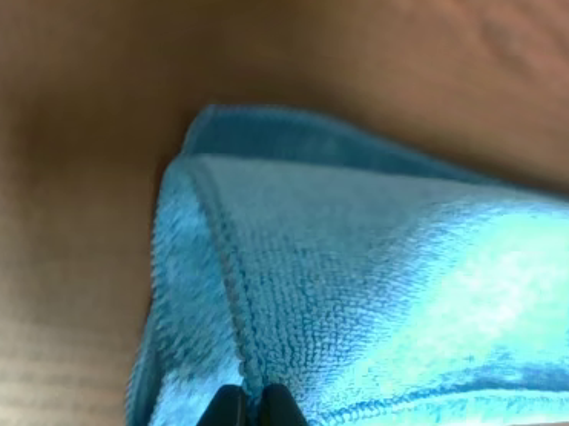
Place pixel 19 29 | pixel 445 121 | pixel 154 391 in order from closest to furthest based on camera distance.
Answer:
1. pixel 19 29
2. pixel 154 391
3. pixel 445 121

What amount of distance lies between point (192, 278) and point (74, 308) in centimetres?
3.5

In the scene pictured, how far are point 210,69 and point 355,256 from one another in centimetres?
6.9

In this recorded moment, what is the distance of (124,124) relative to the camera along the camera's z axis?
0.14m

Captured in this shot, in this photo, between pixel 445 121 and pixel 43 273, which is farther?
pixel 445 121

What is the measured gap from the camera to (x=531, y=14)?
208 millimetres

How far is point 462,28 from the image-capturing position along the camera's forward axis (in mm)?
191

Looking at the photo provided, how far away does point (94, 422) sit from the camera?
14.7cm

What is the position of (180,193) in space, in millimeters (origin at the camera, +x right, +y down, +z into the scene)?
(-30, -5, 141)

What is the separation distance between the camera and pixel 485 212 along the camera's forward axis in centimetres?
18.4

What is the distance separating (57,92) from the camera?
5.00 inches

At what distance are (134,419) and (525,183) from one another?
0.19 metres

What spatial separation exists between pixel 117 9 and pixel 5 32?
2.9cm

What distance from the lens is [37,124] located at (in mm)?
126

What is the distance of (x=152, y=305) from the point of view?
148 mm

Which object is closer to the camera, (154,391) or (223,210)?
(223,210)

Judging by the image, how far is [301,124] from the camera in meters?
0.16

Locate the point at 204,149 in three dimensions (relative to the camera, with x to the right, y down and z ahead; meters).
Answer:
(-0.024, -0.019, 0.147)

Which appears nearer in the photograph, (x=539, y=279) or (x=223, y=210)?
(x=223, y=210)

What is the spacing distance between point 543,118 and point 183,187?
166 mm

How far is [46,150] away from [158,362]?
6.8cm

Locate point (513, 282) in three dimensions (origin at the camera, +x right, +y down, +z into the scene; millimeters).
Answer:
(87, 27, 195)

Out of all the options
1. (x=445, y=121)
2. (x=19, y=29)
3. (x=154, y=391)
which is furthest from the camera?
(x=445, y=121)
